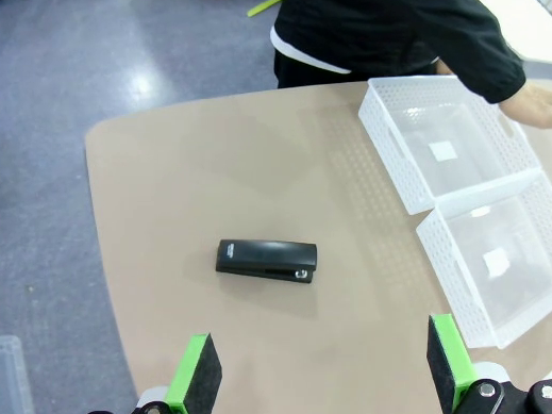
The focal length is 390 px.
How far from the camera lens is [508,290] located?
53.2 centimetres

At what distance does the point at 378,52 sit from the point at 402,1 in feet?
0.85

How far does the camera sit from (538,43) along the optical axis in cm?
99.2

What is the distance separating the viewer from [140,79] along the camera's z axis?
170.3 cm

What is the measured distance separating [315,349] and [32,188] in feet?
4.61

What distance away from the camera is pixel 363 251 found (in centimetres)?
51.1

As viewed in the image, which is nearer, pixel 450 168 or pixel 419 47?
pixel 450 168

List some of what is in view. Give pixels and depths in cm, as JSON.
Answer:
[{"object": "black stapler", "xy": [266, 260], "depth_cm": 42.6}]

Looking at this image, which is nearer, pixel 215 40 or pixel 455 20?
pixel 455 20

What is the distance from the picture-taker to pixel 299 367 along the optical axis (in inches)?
16.77

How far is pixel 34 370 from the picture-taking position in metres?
1.07

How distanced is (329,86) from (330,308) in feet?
1.21

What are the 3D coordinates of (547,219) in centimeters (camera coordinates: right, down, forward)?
(48.4, 1.8, 57.3)

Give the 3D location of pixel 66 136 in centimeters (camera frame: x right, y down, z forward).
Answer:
(-90.8, -31.1, 149.3)

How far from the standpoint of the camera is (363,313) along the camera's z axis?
1.548 feet

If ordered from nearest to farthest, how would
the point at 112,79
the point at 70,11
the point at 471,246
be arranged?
the point at 471,246 → the point at 112,79 → the point at 70,11

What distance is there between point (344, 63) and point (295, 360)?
0.57 metres

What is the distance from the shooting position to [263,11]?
208.7cm
